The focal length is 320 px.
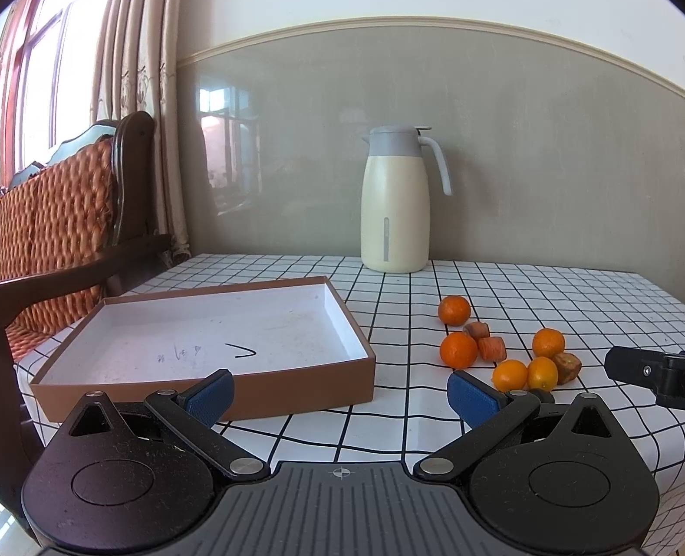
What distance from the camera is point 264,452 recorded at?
0.691 feet

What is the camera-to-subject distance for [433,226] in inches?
27.03

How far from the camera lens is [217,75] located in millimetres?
674

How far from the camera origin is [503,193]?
632mm

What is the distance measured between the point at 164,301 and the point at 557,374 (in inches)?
18.58

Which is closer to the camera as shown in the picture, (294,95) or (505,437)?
(505,437)

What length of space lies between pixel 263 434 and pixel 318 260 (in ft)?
1.614

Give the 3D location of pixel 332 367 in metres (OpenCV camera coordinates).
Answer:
(-0.008, 0.069, 0.243)

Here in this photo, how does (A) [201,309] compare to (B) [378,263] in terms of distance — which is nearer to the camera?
(A) [201,309]

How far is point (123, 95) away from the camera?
2.111 ft

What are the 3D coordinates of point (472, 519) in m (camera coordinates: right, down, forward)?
(0.023, 0.042, 0.042)

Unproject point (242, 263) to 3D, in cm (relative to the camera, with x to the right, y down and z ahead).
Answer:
(-22.0, -3.4, 69.5)

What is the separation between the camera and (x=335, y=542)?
0.128 feet

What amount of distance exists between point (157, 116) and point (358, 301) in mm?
715

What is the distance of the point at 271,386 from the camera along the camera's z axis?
0.236 meters

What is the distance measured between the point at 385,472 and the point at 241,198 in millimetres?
785

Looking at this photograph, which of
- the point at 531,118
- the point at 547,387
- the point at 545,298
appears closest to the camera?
the point at 547,387

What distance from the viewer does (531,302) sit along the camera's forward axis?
0.455 metres

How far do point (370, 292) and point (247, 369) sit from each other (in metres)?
0.254

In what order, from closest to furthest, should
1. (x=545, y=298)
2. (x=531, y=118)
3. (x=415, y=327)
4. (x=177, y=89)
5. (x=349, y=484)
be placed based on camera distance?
(x=349, y=484), (x=415, y=327), (x=545, y=298), (x=531, y=118), (x=177, y=89)

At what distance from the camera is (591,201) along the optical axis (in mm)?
582

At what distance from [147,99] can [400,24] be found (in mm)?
661
